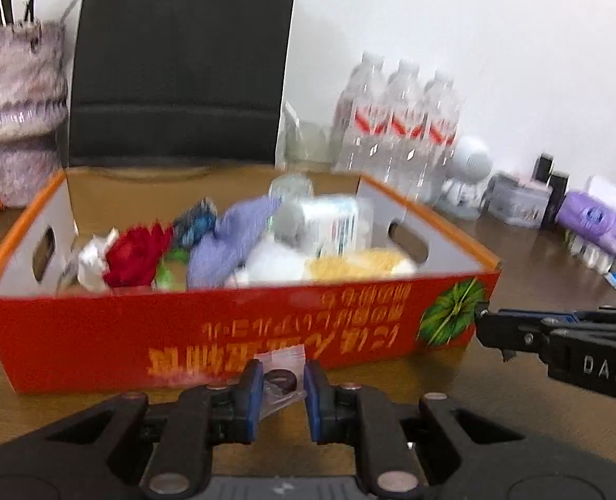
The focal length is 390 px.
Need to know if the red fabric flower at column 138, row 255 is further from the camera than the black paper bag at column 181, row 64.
no

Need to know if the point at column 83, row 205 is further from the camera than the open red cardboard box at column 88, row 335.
yes

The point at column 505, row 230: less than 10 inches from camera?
no

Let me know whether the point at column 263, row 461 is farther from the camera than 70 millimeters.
yes

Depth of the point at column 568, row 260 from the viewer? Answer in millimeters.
534 millimeters

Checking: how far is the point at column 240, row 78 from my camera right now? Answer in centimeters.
41.1 centimeters

